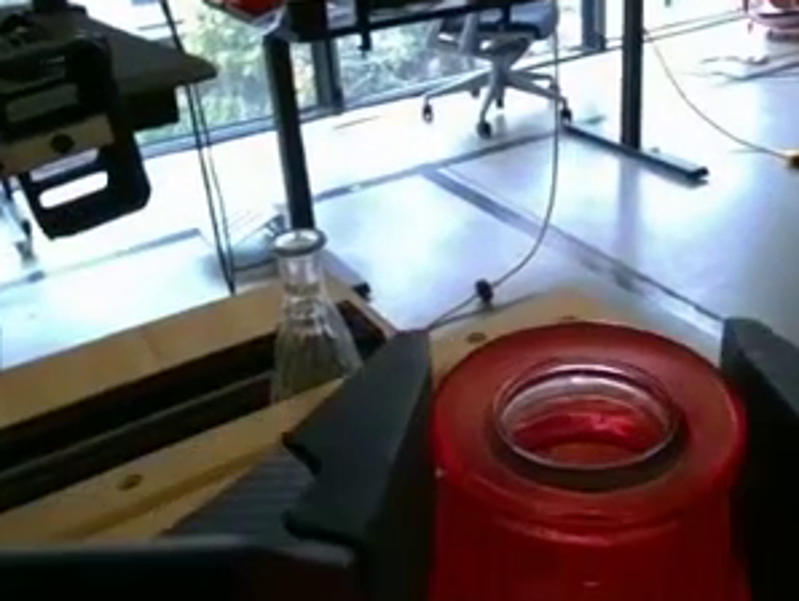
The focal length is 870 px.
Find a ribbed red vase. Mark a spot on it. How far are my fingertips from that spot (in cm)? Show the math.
Where the fingertips would meet: at (573, 367), depth ≈ 10.9 cm
Ribbed red vase: at (588, 422), depth ≈ 9.3 cm
Ahead = object depth - fingertip depth = 9.3 - 10.9 = -1.6 cm
Right of the fingertips ≈ 0.0 cm
Down from the fingertips ≈ 0.3 cm
Total distance = √(ahead² + right² + down²) = √((-1.6)² + 0.0² + 0.3²) = 1.6 cm
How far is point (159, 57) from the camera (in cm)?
97.7
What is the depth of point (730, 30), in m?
4.693
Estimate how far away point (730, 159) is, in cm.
326.9
